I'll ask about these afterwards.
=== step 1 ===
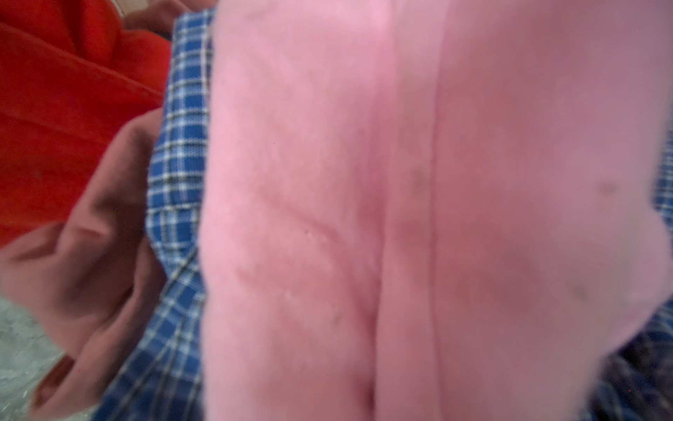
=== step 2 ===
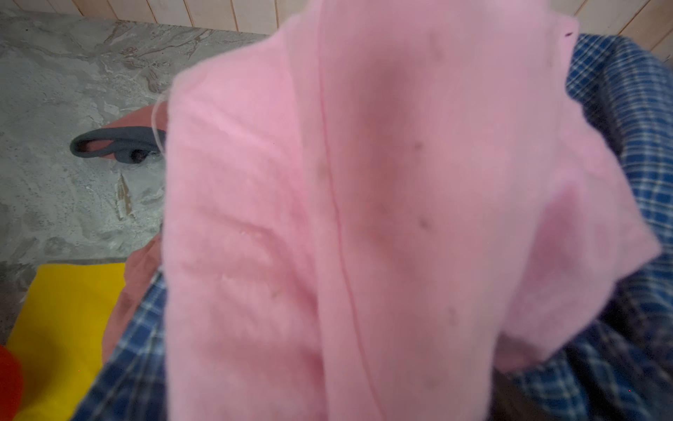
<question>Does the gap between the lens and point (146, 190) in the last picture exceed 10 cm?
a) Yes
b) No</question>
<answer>a</answer>
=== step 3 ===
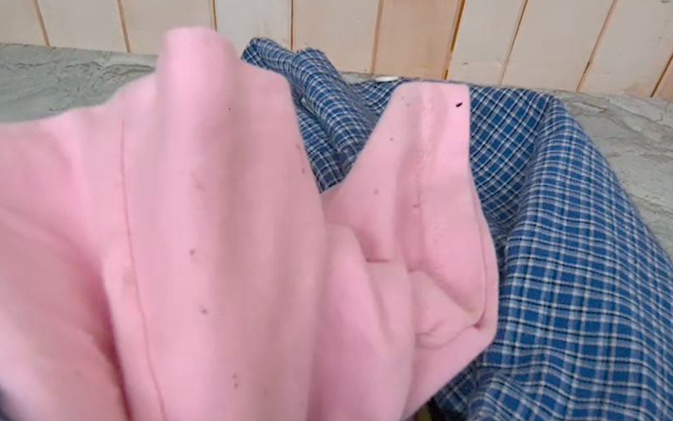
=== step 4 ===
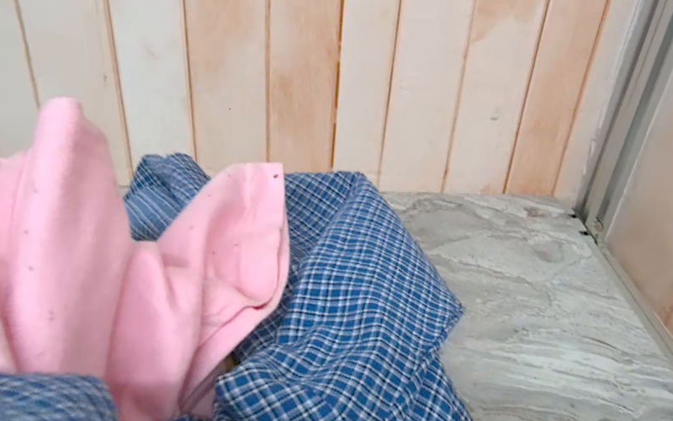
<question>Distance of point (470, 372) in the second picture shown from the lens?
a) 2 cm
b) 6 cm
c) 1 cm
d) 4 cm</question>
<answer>b</answer>
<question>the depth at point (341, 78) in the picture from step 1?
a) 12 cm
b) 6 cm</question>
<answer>b</answer>
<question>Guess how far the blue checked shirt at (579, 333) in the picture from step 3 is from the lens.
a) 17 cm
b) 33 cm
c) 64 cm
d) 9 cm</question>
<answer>a</answer>
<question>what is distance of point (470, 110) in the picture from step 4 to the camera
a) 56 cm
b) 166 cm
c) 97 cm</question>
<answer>a</answer>
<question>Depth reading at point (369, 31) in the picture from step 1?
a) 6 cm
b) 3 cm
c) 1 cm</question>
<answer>a</answer>
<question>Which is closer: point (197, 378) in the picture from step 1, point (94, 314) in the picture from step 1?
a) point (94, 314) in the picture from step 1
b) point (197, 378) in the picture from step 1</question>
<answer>b</answer>
